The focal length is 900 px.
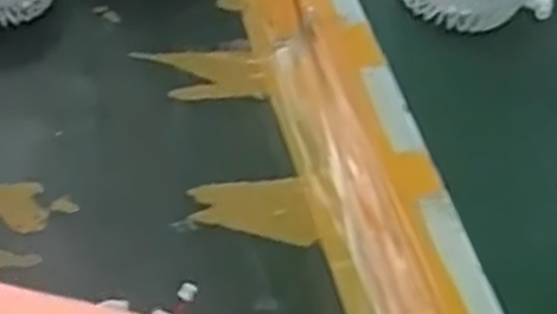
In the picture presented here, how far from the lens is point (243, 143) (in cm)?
56.0

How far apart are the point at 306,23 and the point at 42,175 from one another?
0.219 metres

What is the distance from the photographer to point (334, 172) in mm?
558

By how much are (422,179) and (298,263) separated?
88 mm

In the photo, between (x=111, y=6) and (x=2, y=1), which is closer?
(x=2, y=1)

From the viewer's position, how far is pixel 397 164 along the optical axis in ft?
1.796

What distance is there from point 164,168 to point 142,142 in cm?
2.3

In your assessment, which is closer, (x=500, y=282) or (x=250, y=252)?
(x=250, y=252)

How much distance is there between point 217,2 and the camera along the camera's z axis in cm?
64.2

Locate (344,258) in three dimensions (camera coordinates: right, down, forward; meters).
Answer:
(0.036, 0.058, 0.527)

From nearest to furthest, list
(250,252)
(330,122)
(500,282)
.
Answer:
(250,252) → (330,122) → (500,282)

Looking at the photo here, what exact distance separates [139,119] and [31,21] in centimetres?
10.8

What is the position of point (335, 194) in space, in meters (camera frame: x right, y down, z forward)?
(0.033, 0.022, 0.551)

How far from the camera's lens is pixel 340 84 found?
0.596m

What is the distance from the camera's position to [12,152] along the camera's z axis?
1.688ft

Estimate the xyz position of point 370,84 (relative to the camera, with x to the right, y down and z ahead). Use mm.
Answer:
(57, -46, 593)

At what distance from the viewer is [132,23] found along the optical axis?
0.616 m

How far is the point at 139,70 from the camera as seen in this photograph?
589mm

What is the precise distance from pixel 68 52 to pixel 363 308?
0.247 meters

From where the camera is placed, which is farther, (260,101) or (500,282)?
(500,282)

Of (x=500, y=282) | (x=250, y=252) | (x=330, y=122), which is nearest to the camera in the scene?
(x=250, y=252)

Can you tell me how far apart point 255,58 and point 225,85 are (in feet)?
0.108

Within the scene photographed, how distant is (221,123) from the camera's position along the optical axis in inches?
22.49
